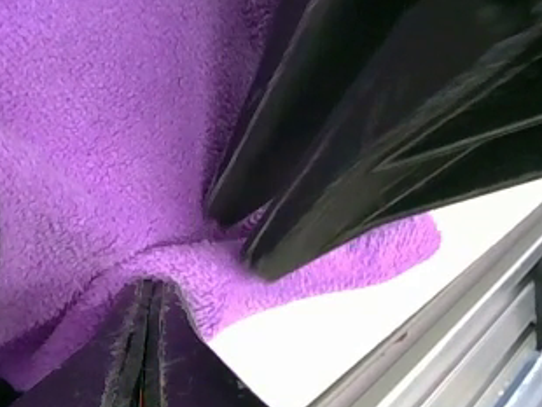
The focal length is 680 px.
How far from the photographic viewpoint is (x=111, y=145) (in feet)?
0.444

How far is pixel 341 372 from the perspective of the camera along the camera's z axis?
0.238 m

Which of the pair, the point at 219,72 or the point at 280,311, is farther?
the point at 280,311

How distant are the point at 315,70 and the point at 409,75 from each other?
0.031m

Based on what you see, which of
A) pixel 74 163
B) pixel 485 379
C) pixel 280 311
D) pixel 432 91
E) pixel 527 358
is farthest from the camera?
pixel 527 358

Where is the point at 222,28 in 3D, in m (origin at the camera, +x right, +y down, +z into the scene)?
(-0.011, -0.040, 0.154)

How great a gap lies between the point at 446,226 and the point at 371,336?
6.8 cm

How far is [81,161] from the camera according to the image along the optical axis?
0.130 metres

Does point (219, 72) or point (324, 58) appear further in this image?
point (219, 72)

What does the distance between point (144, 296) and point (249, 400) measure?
0.167 ft

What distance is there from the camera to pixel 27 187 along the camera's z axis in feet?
0.390

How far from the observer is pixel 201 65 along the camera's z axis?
0.495 feet

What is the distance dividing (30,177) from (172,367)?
0.048m

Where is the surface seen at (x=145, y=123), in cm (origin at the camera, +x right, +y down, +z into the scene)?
(-2.6, -1.7, 14.1)

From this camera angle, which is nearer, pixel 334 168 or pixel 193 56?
pixel 334 168

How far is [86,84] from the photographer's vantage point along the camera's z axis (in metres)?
0.129

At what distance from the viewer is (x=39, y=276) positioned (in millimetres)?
123

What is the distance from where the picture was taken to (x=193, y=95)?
15.0cm

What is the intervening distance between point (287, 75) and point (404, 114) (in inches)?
1.20

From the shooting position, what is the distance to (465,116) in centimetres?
12.6

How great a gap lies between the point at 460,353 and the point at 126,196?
0.219 meters

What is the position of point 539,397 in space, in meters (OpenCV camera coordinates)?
(0.146, 0.107, 0.396)

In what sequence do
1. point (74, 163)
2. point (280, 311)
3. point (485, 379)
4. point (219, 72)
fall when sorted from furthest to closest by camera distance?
point (485, 379)
point (280, 311)
point (219, 72)
point (74, 163)
